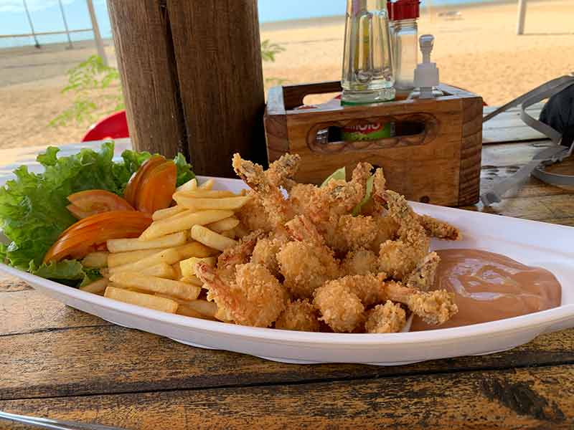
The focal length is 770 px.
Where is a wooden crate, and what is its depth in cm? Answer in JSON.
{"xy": [400, 157], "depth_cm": 69.0}
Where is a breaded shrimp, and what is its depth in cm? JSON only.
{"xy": [245, 294], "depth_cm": 49.0}
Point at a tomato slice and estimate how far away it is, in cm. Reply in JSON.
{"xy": [97, 233], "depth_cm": 58.0}
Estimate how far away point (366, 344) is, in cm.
44.7
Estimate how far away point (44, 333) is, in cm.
55.0
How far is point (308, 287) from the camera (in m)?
0.518
